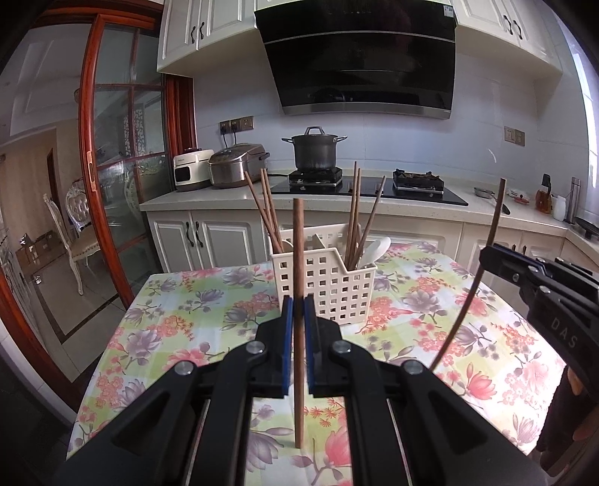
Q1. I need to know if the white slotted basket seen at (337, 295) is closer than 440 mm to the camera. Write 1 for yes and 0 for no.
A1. 1

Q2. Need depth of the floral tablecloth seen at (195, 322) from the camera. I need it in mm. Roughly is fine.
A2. 380 mm.

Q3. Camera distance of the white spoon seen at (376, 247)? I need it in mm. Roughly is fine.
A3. 332 mm.

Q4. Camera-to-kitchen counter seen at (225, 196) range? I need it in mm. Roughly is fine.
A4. 931 mm.

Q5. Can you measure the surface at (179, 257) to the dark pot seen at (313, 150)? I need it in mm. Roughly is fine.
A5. 886 mm.

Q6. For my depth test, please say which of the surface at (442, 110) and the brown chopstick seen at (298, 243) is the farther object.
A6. The surface at (442, 110).

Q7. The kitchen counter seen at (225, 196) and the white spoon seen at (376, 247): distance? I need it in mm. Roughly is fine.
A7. 765 mm.

